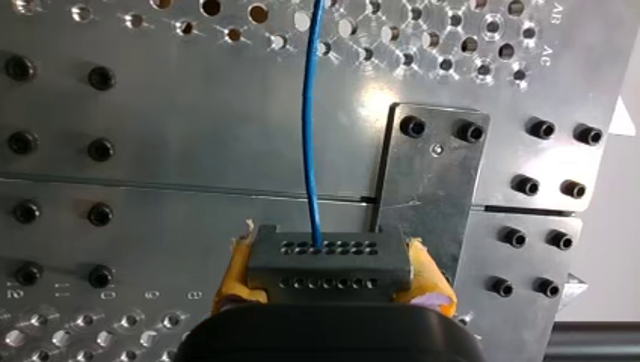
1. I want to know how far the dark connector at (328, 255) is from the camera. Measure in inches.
Close to 4.6 in.
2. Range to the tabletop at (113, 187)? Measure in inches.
Depth: 8.1 in.
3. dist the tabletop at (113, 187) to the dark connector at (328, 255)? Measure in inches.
Straight line: 5.2 in.
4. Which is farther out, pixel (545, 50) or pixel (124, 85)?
It's pixel (545, 50).
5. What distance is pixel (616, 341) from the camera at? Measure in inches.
About 13.3 in from the camera.
